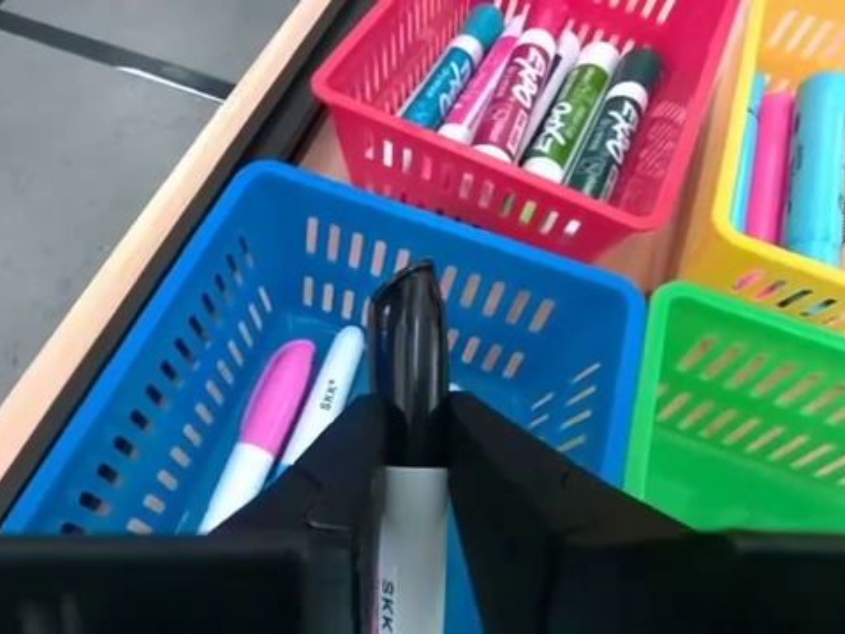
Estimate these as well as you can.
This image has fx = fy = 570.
To push the black cap at x=407, y=344 away from the pink-capped marker at x=261, y=423, should I put my hand on the left or right side of the black cap at x=407, y=344, as seen from the camera?
left
If a depth map placed the black cap at x=407, y=344 at the distance where the pink-capped marker at x=261, y=423 really is, would the mapped distance for the black cap at x=407, y=344 be too high or too low?
too high
In a top-bottom mirrored copy of this photo, which side shows the blue bin at x=208, y=335, left or right?
left
The pink-capped marker at x=261, y=423 should sit in the middle of the final image. Trimming is not allowed, only adding canvas: which side, left or right?
left
Which way, left or right, should the blue bin at x=208, y=335 be pushed, as seen from the camera, to bring it to the middle of the picture?
right
